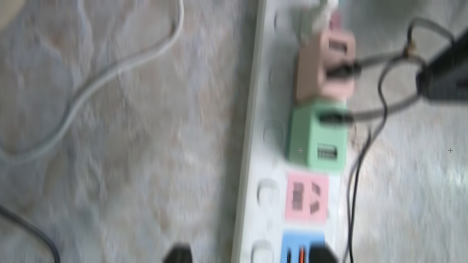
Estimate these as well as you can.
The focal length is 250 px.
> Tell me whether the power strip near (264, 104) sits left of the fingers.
No
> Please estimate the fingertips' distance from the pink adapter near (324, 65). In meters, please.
0.107 m
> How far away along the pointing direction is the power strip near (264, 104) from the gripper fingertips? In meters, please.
0.110 m
